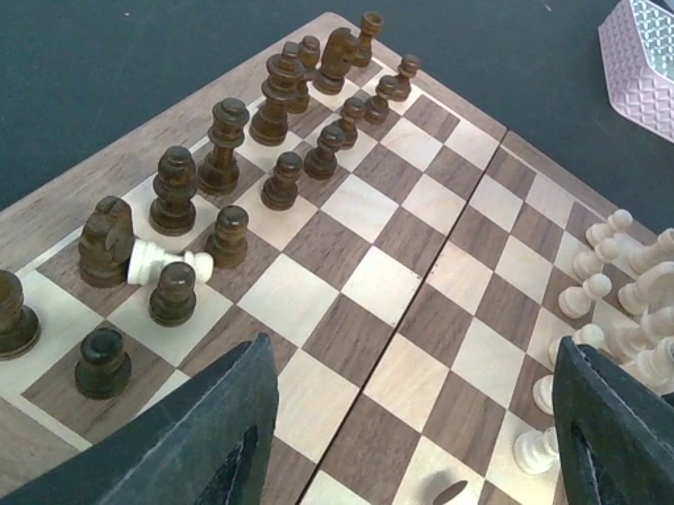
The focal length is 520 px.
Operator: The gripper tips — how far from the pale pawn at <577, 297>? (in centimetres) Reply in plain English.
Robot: It's 18.4 centimetres.
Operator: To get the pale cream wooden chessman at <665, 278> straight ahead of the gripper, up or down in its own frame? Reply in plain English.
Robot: Move down.
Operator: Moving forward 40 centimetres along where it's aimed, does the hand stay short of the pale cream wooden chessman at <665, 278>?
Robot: No
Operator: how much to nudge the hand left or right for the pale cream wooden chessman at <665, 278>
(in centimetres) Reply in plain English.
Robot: 12.8 centimetres to the right.
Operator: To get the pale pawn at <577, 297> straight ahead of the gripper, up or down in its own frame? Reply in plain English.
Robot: Shift down.
